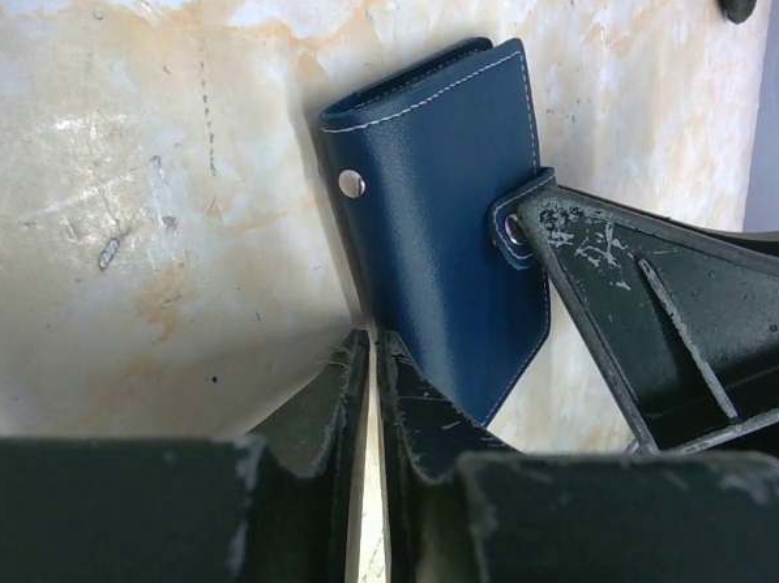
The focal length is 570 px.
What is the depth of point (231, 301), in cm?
12.2
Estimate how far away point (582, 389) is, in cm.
28.3
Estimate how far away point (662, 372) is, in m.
0.157
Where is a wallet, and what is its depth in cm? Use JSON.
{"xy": [431, 133], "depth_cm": 13.7}
